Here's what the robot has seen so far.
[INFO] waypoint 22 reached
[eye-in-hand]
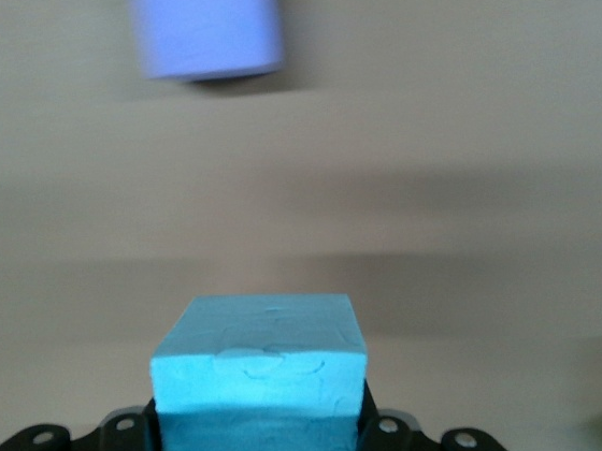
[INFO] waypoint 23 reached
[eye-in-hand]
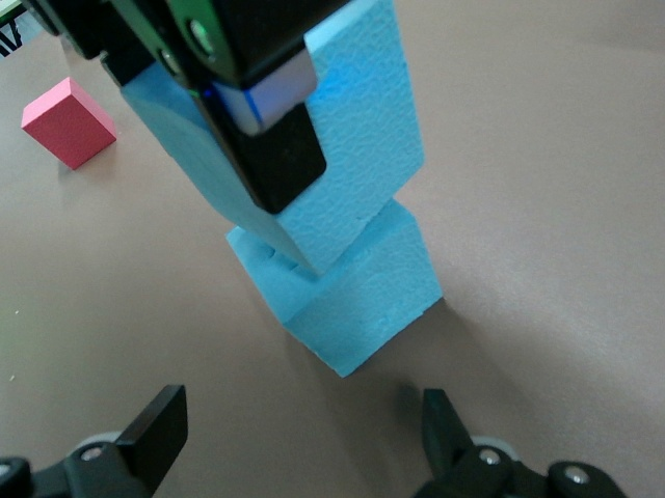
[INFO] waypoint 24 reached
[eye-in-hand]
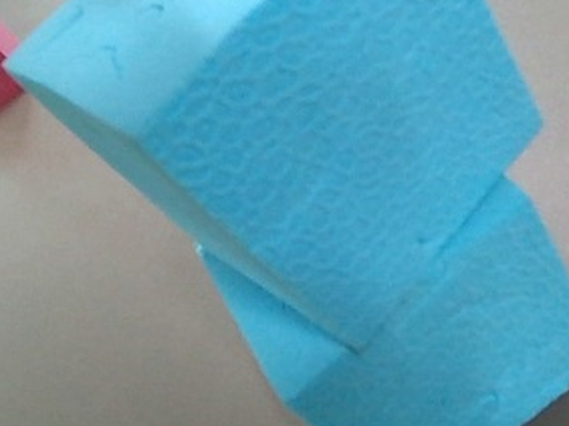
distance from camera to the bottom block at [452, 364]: 0.156 metres
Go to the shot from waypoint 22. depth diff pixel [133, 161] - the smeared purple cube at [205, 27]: 0.083 metres
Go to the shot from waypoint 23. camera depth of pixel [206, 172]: 0.119 metres
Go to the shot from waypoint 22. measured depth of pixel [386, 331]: 0.322 metres
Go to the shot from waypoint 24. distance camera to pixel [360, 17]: 0.114 metres
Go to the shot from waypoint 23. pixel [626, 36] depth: 0.230 metres
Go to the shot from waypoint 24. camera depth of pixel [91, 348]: 0.291 metres
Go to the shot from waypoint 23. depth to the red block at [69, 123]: 0.391 metres
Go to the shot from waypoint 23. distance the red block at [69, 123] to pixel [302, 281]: 0.376 metres
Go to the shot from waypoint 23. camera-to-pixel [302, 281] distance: 0.144 metres
